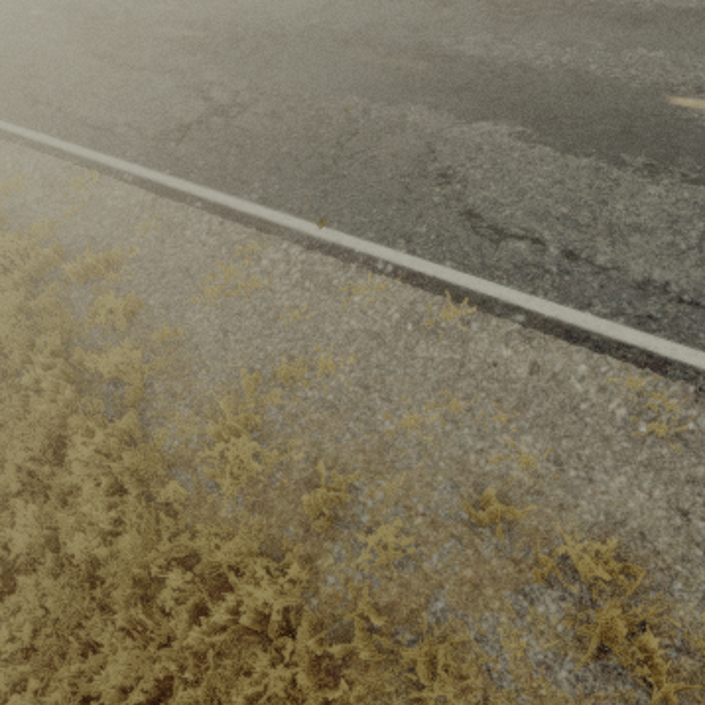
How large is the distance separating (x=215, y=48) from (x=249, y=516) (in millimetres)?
9391

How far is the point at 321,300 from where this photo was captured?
763cm

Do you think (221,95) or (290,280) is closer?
(290,280)

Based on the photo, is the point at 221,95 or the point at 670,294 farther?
the point at 221,95

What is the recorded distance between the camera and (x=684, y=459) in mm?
5759

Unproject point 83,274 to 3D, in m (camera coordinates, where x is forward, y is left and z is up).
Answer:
(8.61, 3.84, 1.12)

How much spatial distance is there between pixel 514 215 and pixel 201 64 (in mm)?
7163

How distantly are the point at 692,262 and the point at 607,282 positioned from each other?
827 millimetres

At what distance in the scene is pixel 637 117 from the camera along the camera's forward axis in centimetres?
814

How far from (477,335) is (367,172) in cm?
307

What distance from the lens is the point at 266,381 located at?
7.05 metres

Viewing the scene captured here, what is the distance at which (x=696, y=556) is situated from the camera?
208 inches

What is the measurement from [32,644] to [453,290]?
560 centimetres

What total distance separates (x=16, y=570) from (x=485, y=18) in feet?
34.1

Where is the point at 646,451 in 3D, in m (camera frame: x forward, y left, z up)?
(5.85, -2.56, -0.86)

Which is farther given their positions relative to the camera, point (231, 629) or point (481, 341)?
point (481, 341)

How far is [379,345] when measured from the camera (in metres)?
7.07

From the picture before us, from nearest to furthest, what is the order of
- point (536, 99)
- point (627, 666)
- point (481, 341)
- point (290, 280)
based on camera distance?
point (627, 666)
point (481, 341)
point (290, 280)
point (536, 99)

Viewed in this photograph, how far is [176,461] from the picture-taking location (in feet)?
21.8

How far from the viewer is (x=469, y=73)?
9432 mm

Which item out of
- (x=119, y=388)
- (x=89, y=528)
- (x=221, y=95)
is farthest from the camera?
(x=221, y=95)

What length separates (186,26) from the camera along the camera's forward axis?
12.5 m

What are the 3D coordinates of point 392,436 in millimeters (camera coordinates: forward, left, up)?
(6367, -373, -817)
